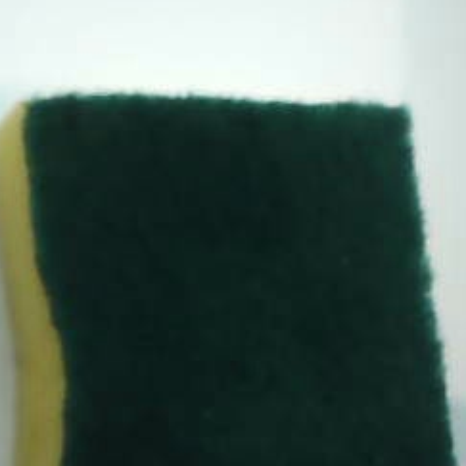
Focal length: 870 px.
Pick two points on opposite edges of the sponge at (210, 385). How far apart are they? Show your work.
Physical size ≈ 6.9 cm
Edge pixels: (19, 396), (442, 372)
Apparent size = √((442 − 19)² + (396 − 372)²) = 424 px
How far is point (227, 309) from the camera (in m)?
0.133
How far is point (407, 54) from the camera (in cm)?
20.1
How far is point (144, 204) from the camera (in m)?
0.129
